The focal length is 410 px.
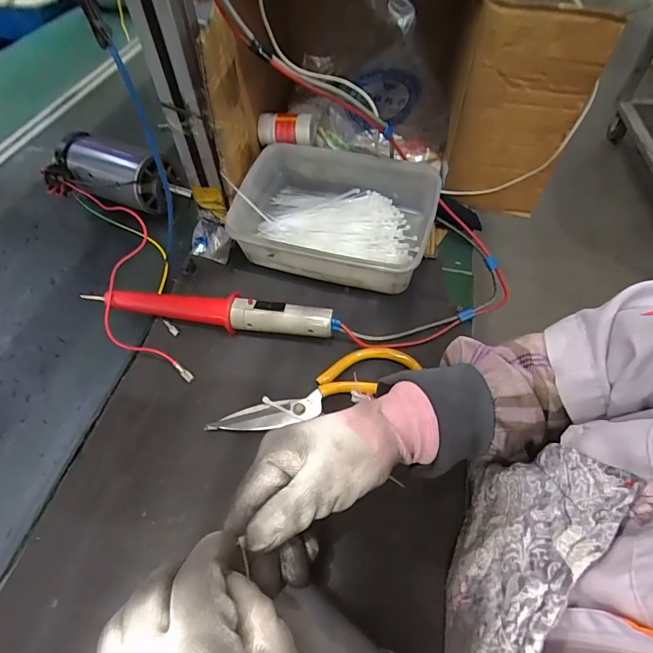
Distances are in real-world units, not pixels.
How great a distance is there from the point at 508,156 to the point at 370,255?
0.675 feet

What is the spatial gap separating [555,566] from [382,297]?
317mm

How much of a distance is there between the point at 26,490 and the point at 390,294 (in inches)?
15.66

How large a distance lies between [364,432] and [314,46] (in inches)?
22.57

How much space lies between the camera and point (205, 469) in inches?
14.21

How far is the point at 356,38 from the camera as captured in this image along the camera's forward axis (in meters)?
0.506

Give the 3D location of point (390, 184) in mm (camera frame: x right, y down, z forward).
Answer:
(79, -176, 501)

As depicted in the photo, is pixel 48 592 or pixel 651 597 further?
pixel 48 592

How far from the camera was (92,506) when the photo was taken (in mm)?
344

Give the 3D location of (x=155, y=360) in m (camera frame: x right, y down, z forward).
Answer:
(-0.180, 0.036, 0.427)

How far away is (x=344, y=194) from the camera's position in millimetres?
524

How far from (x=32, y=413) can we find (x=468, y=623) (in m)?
0.420

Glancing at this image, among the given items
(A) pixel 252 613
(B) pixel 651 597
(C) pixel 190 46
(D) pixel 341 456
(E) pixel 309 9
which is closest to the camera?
(B) pixel 651 597

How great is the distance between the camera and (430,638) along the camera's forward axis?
0.950ft

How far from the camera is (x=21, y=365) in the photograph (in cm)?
43.9

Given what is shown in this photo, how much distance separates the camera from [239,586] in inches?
8.21

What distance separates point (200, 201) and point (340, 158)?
0.178 meters

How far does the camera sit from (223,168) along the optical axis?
43.9cm

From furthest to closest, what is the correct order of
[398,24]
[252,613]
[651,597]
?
[398,24]
[252,613]
[651,597]

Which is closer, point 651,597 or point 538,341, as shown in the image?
point 651,597

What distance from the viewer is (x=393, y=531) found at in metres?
0.325

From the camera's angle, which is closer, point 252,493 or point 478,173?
point 252,493

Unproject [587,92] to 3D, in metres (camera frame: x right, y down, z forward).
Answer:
(0.264, -0.236, 0.410)
